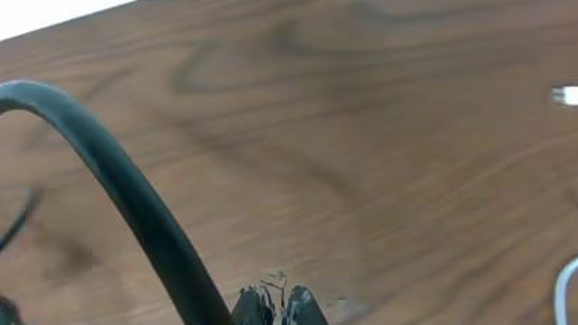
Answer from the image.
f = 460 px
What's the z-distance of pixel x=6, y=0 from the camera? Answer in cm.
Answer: 36 centimeters
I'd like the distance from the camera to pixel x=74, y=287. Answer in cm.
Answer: 35 centimeters
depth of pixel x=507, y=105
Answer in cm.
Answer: 38 centimeters
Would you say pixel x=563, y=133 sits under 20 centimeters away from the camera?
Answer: no
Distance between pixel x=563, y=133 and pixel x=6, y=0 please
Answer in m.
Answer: 0.47 meters
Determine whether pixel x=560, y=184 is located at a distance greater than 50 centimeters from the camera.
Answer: no
